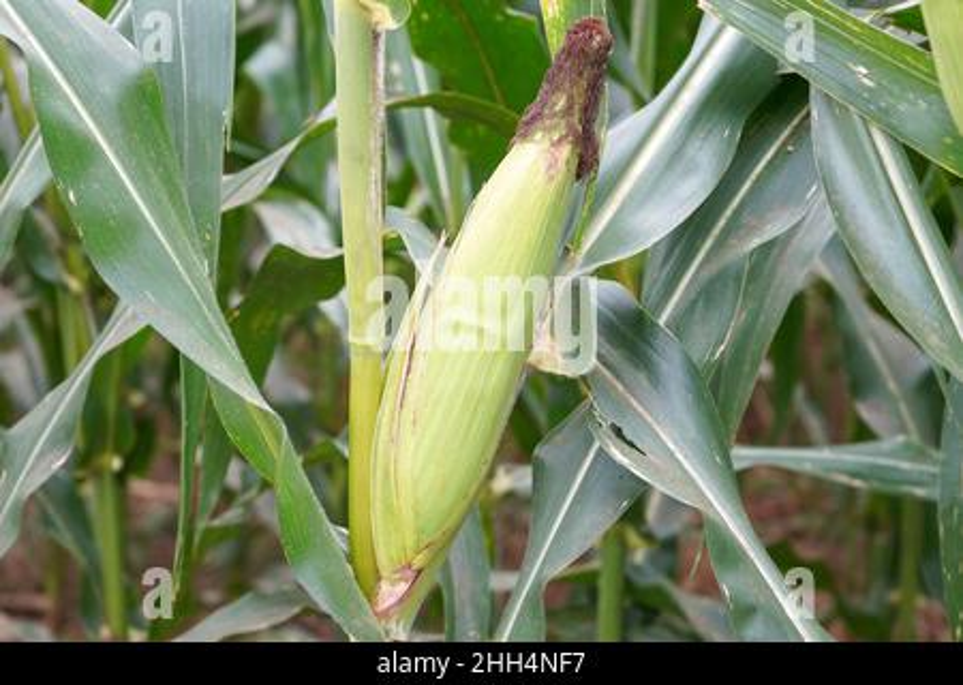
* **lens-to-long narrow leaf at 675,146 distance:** 107 cm
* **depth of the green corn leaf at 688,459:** 101 cm
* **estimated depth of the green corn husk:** 93 cm
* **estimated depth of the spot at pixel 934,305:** 100 cm
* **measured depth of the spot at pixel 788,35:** 101 cm
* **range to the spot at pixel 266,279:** 119 cm
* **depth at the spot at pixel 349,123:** 95 cm
